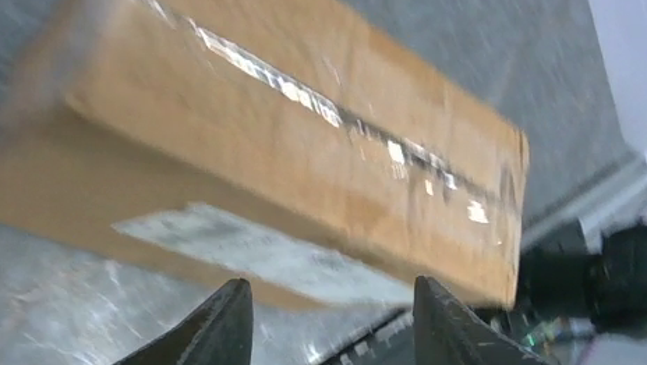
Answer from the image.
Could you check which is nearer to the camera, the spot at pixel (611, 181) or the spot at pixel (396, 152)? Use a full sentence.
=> Comparing the spot at pixel (611, 181) and the spot at pixel (396, 152), the smaller distance from the camera belongs to the spot at pixel (396, 152).
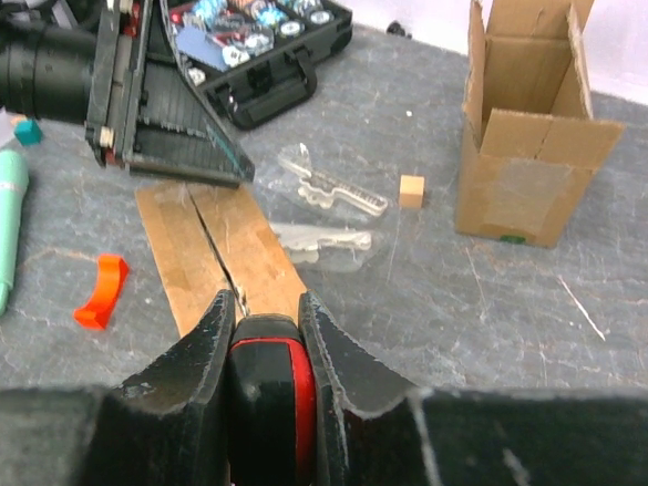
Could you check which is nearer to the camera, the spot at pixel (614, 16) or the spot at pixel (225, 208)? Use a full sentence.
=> Comparing the spot at pixel (614, 16) and the spot at pixel (225, 208), the smaller distance from the camera belongs to the spot at pixel (225, 208).
